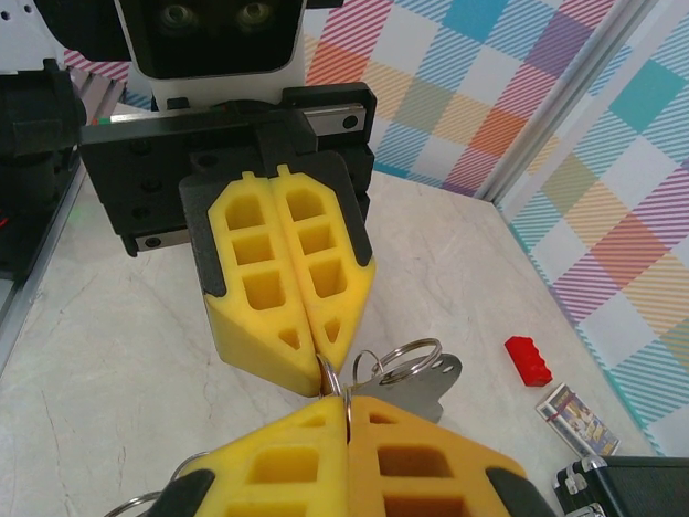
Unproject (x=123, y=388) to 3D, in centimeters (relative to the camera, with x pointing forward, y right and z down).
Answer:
(34.7, -17.9, 10.5)

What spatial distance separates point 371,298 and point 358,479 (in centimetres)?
48.3

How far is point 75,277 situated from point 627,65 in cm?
85.8

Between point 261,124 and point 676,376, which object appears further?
point 676,376

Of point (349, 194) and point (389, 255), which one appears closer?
point (349, 194)

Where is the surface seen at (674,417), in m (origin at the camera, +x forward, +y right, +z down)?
(0.570, 0.436, 0.209)

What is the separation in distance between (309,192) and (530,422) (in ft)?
1.58

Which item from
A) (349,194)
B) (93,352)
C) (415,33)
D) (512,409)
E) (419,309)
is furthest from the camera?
(415,33)

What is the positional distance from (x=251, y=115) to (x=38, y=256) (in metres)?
0.36

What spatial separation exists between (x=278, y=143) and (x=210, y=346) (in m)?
0.31

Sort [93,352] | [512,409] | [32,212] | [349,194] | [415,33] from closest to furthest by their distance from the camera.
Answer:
1. [349,194]
2. [93,352]
3. [32,212]
4. [512,409]
5. [415,33]

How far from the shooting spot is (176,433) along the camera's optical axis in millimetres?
339

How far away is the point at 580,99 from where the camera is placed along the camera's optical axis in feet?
2.60

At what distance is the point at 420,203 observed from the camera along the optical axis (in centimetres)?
77.3

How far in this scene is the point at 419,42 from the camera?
27.63 inches

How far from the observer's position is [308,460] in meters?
0.07

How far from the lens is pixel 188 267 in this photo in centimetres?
46.2

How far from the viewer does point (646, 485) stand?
1.341ft

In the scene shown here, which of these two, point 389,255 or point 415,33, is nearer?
point 389,255

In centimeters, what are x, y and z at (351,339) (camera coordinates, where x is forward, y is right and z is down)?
(12.1, 0.2, 2.3)

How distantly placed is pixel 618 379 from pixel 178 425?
62.0 cm

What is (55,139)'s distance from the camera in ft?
1.21

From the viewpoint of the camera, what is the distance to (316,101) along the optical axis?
6.23 inches
